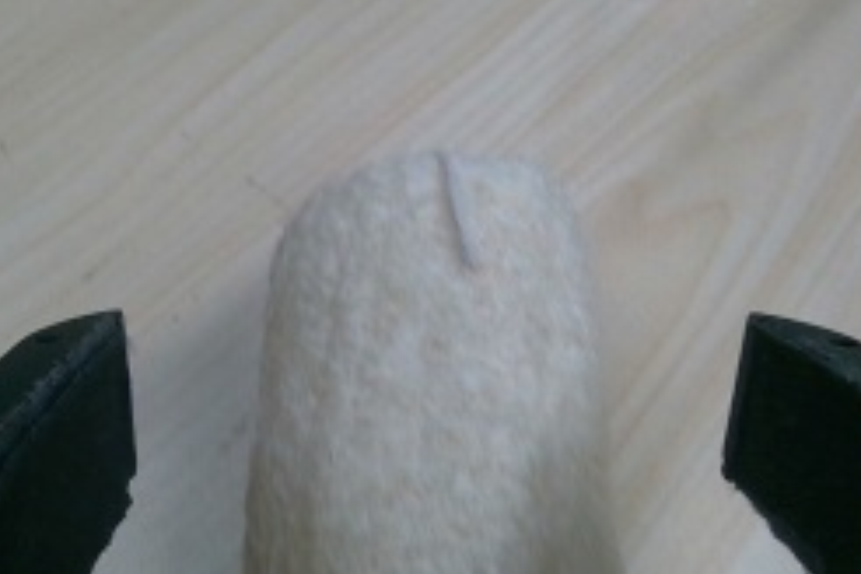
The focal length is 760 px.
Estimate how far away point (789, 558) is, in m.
0.159
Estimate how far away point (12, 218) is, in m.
0.205
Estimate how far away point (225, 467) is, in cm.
17.2
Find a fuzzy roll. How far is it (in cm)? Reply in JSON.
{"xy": [428, 411], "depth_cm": 11.3}
